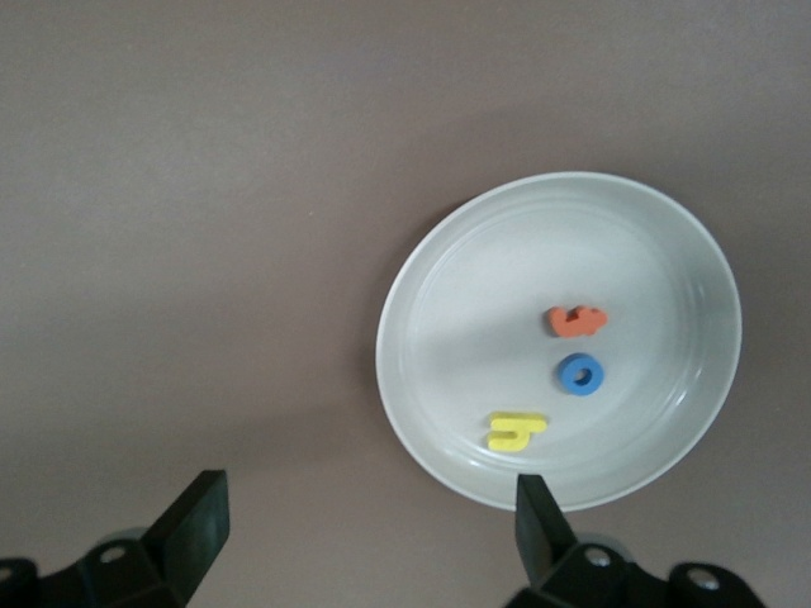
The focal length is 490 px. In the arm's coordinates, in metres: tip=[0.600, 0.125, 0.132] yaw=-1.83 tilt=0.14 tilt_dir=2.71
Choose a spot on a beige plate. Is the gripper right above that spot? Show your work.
Beige plate: at (431, 381)
Spot straight below the gripper: (392, 362)
Error right in the image ≈ 0.023 m
Error up in the image ≈ -0.017 m
Image right, in the arm's axes = (cos(yaw), sin(yaw)) = (cos(-1.83), sin(-1.83)) = (-0.256, -0.967)
Image up, in the arm's axes = (-sin(yaw), cos(yaw)) = (0.967, -0.256)
Move = error right · image right + error up · image up = 0.023 · (-0.256, -0.967) + (-0.017) · (0.967, -0.256) = (-0.022, -0.018) m
New position = tip + move = (0.600, 0.125) + (-0.022, -0.018) = (0.578, 0.107) m
Distance to move = √((-0.022)² + (-0.018)²) = 0.028 m
Lined up (within 0.02 m)? 0.028 ≥ 0.02, so no
